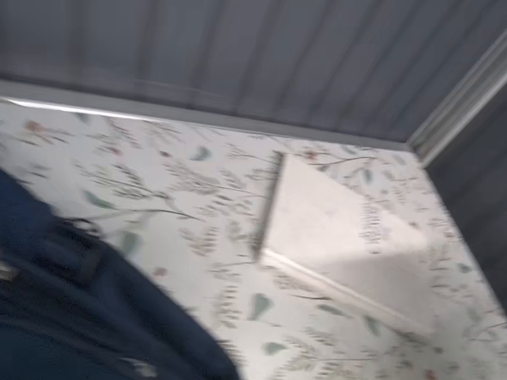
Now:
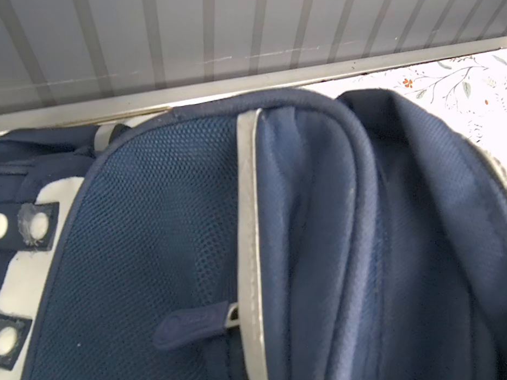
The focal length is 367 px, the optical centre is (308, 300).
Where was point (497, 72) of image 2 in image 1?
[395, 169]
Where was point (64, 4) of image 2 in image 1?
out of view
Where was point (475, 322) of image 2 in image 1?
moved
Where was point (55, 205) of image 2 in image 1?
out of view
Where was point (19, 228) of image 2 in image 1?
out of view
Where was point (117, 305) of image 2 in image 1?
out of view
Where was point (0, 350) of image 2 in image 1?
out of view
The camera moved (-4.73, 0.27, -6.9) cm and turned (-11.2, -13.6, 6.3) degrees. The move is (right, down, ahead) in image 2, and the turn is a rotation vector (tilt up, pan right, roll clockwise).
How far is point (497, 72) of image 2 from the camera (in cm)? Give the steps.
Same point in image 1: (395, 169)
Lens distortion: small, but non-square pixels can throw off triangulation
Depth ~ 54.1 cm
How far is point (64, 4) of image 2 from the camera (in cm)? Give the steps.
Same point in image 1: out of view, so can't triangulate
Depth ~ 31.0 cm
